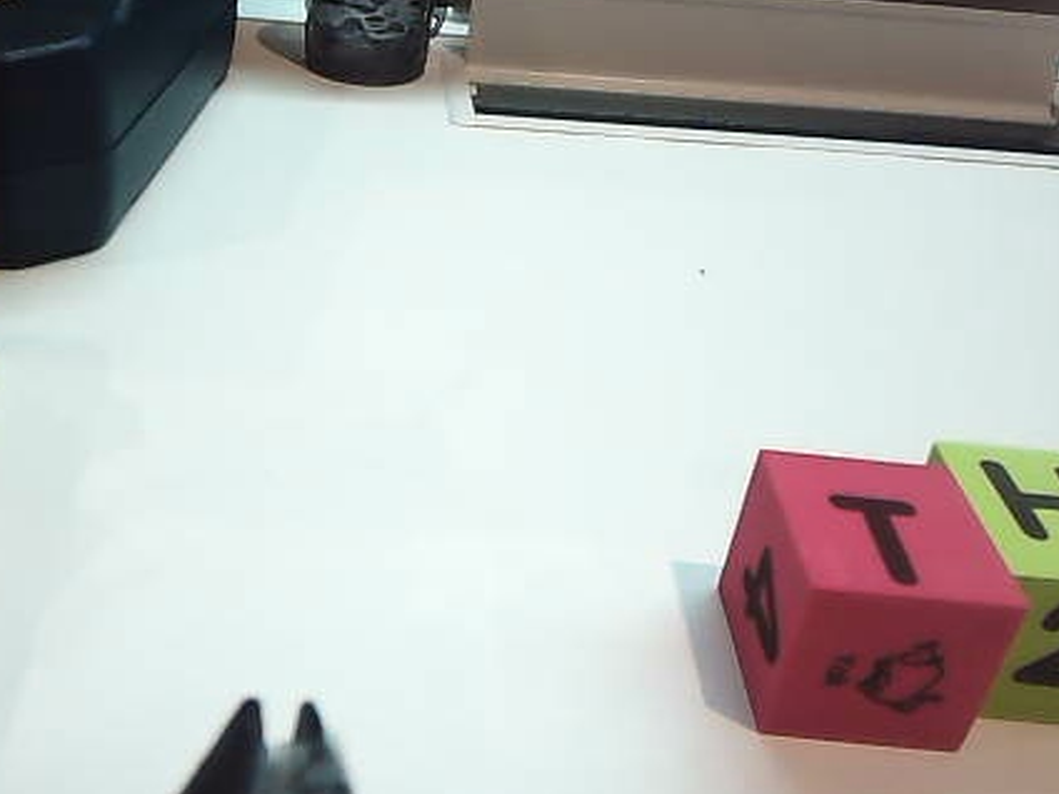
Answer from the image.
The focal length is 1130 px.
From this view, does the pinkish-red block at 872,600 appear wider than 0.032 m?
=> Yes.
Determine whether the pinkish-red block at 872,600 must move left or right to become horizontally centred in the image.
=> left
